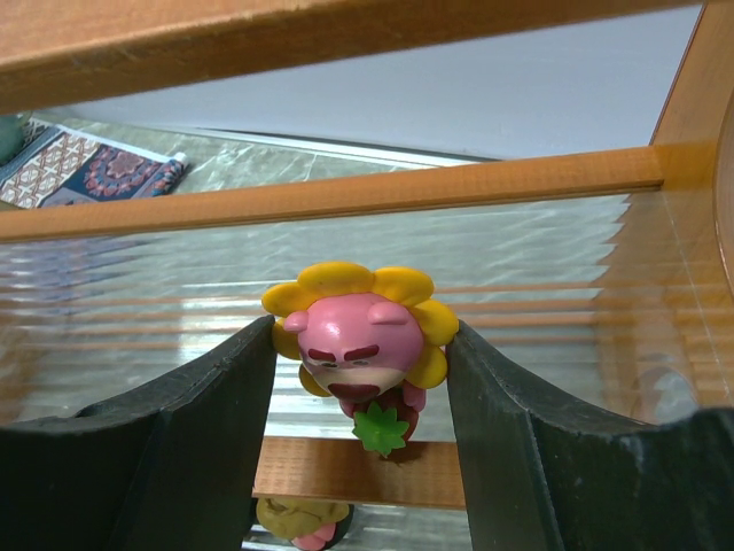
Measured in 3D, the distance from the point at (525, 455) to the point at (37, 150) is 743 mm.
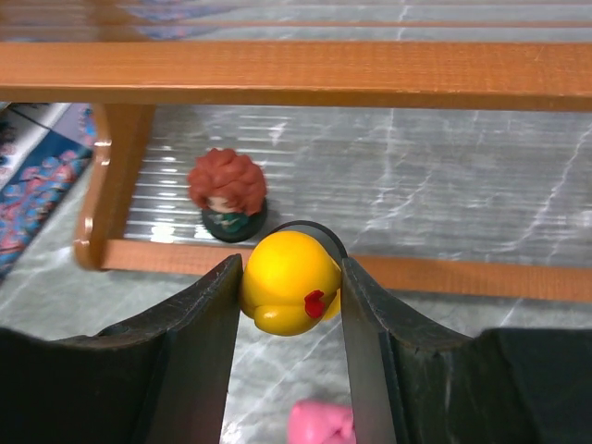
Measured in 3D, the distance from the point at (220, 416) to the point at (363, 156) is 213 mm.
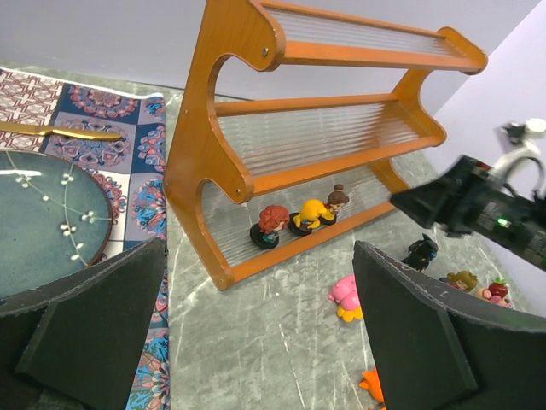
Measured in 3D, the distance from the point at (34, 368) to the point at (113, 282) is 35 mm.
